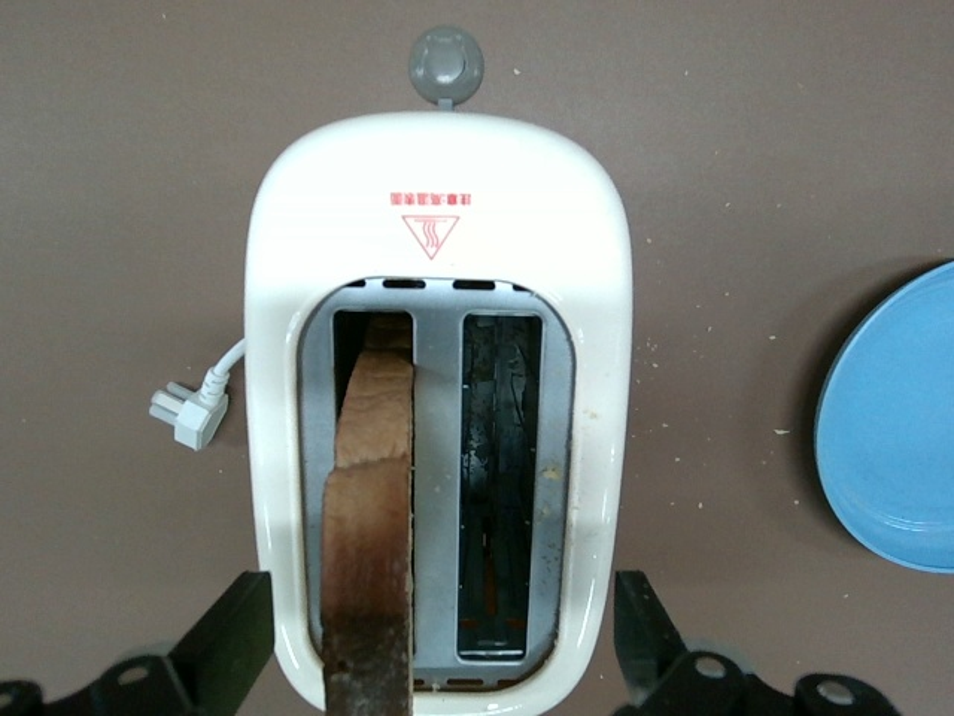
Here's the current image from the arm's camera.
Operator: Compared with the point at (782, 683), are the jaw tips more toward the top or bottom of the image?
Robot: top
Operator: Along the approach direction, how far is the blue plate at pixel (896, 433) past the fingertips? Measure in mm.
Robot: 192 millimeters
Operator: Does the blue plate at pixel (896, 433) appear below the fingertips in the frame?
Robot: no
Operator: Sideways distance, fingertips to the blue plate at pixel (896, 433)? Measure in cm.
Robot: right: 26.7 centimeters
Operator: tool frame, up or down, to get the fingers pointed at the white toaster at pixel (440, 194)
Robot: up
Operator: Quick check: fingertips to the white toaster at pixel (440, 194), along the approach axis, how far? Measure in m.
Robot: 0.016 meters
